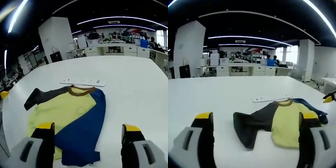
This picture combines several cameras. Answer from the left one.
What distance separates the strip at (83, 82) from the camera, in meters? ~0.405 m
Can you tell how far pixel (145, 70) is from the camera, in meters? ~0.372 m
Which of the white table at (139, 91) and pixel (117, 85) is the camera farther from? pixel (117, 85)
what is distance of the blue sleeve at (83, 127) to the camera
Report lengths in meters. ~0.162 m
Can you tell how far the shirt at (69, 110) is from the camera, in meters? ~0.256 m
